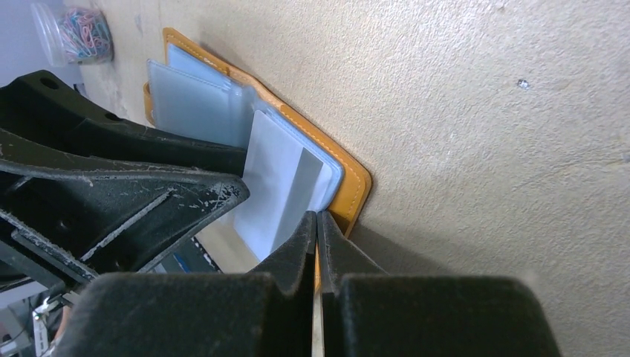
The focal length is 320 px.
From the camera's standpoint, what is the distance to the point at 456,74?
92 millimetres

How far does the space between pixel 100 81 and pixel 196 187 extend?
0.41 meters

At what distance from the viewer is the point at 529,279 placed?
93mm

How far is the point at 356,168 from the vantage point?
0.13 meters

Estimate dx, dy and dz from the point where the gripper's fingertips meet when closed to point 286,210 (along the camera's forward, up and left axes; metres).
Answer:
(0.013, 0.002, 0.016)

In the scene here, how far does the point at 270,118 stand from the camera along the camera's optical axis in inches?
6.07

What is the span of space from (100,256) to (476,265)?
0.16 metres

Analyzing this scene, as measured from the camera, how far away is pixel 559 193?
8.2 centimetres

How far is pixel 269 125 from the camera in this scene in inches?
6.10

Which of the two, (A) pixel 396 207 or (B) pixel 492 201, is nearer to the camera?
(B) pixel 492 201

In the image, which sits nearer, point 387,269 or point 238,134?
point 387,269

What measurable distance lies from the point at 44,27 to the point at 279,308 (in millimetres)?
419

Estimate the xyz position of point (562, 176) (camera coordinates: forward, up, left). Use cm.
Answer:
(8.0, 0.2, -6.1)

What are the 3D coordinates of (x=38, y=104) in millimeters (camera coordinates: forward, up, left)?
(155, 39, 137)

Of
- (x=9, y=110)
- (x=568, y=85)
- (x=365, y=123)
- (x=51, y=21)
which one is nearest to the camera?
(x=568, y=85)

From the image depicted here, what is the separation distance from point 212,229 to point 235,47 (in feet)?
0.54

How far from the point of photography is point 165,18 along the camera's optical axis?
0.23 m

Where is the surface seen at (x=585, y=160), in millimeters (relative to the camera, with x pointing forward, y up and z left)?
(76, 6, -63)

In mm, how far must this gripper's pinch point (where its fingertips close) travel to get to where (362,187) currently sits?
33

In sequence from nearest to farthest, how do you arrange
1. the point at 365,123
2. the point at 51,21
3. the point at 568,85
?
1. the point at 568,85
2. the point at 365,123
3. the point at 51,21

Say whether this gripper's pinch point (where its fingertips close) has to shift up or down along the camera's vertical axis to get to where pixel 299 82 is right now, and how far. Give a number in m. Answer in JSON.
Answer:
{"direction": "up", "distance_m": 0.060}

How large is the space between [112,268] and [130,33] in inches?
9.24

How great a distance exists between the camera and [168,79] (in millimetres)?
173

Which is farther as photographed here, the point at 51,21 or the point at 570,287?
the point at 51,21

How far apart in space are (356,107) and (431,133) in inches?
1.27

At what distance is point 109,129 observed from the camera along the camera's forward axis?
6.43 inches

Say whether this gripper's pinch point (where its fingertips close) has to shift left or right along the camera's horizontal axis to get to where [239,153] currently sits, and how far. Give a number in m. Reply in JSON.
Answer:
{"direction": "left", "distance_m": 0.043}
